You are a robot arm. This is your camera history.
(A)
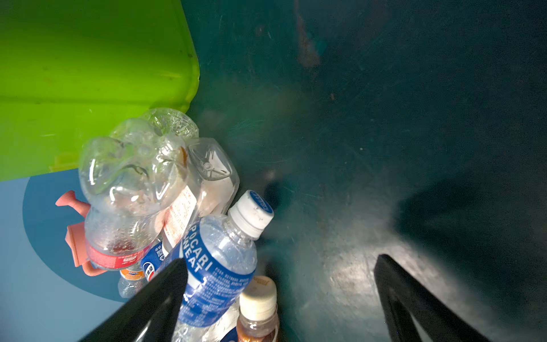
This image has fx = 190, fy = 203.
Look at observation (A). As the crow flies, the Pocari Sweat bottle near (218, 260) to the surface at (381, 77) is 5.6in.
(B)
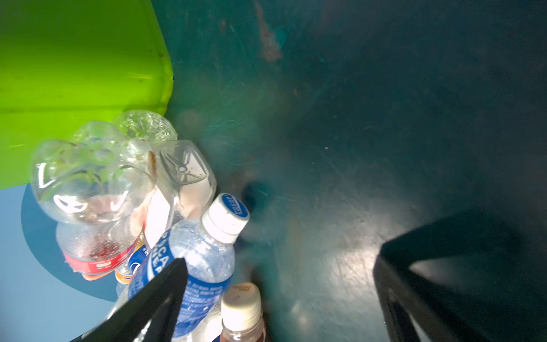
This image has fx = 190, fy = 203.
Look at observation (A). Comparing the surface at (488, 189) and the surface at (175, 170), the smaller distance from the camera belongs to the surface at (488, 189).
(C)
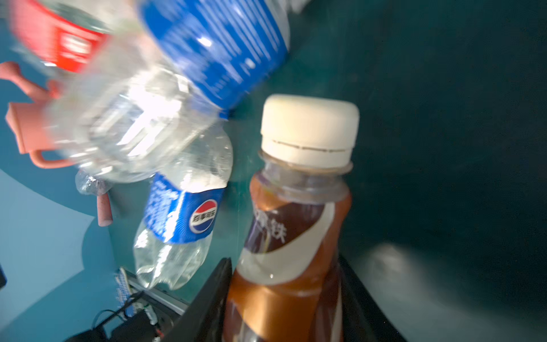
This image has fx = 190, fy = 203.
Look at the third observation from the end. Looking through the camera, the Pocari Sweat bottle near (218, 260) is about 5.0in away.
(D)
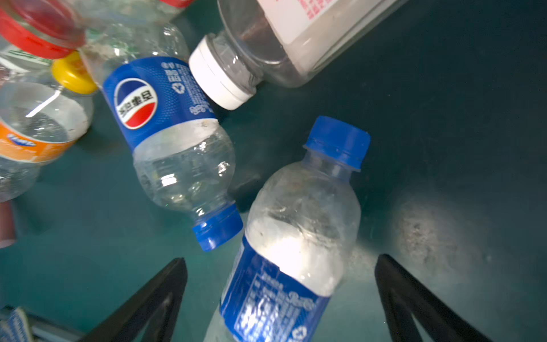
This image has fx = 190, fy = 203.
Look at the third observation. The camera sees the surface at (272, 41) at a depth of 3.6in.
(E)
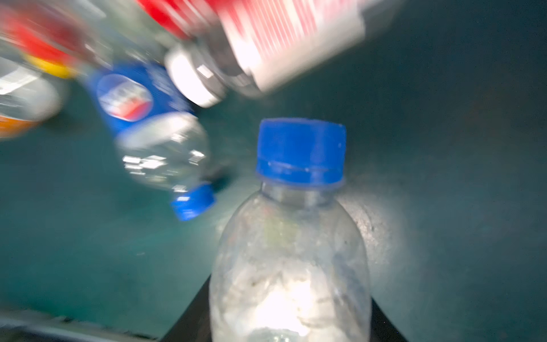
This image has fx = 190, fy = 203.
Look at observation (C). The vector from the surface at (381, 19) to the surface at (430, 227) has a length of 4.1in.
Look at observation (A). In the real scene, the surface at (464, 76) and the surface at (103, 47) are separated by 8.9in, point to point.
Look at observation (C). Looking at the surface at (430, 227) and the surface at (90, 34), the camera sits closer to the surface at (430, 227).
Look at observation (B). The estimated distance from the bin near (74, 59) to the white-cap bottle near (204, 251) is 6.6in.
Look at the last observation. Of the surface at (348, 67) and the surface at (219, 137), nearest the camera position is the surface at (348, 67).
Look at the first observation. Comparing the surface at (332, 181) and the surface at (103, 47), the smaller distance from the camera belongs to the surface at (332, 181).
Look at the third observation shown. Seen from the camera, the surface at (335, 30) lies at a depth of 4.5in.
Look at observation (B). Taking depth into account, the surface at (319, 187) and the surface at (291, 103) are 1.9in apart.
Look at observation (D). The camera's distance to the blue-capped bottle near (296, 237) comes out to 3.3in.
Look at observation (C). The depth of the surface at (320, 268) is 2.6in.
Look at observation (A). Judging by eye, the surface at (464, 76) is 3.2in from the camera.
